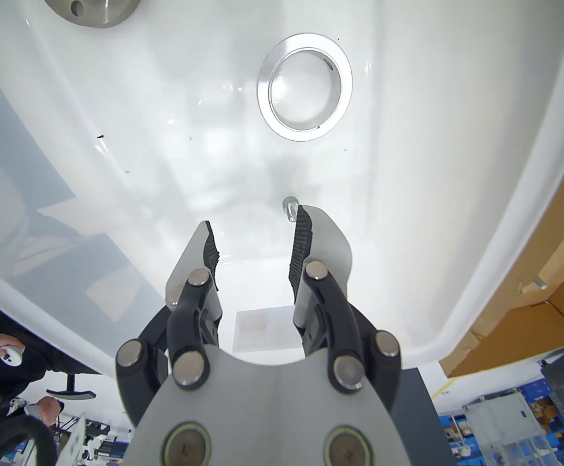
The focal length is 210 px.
Input: Camera distance of the small bolt near <288, 207>?
Output: About 0.164m.
Input: Quick sanity check: the surface at <367, 58> more than 0.06m out from the camera?
Output: Yes.
Input: Estimate the distance from the camera to the metal flange near <92, 8>.
Output: 0.086m, roughly.
Input: The surface at <231, 108> and the surface at <46, 350>: which of them is farther from the lens?
Output: Farther: the surface at <46, 350>
Input: What is the Euclidean distance between the surface at <109, 138> and the metal flange near <92, 8>?
Output: Roughly 0.068m in a straight line.
Input: Compute the depth of the surface at <335, 52> in camera coordinates.
Output: Its depth is about 0.098m.
